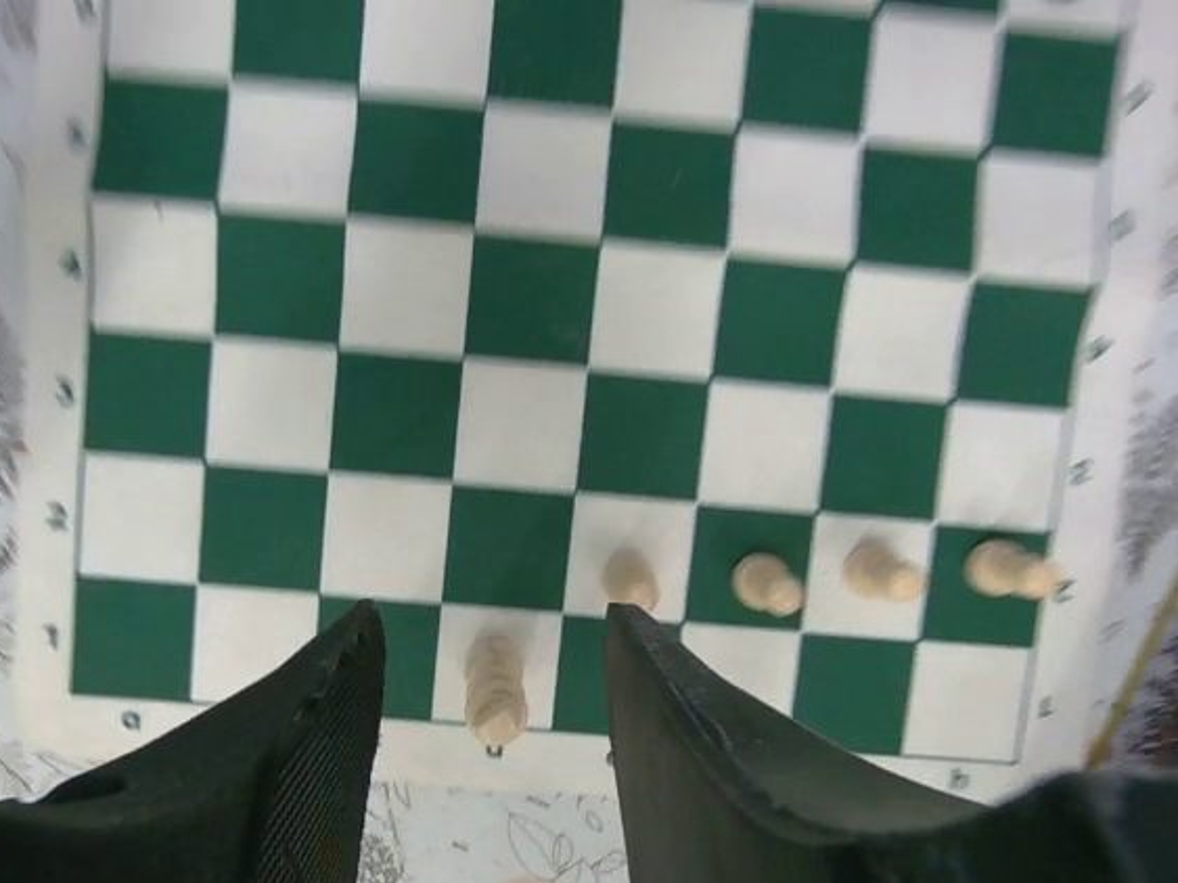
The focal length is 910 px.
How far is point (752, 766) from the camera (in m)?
0.081
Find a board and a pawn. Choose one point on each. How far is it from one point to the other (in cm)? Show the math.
Board: at (538, 283), depth ≈ 26.7 cm
Pawn: at (766, 584), depth ≈ 25.6 cm
Offset across the image ≈ 10.9 cm
Depth offset = 26.7 - 25.6 = 1.1 cm
Distance = sqrt(offset across the image^2 + depth offset^2) = sqrt(10.9^2 + 1.1^2) = 11.0 cm
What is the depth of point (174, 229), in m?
0.264
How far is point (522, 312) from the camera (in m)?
0.268
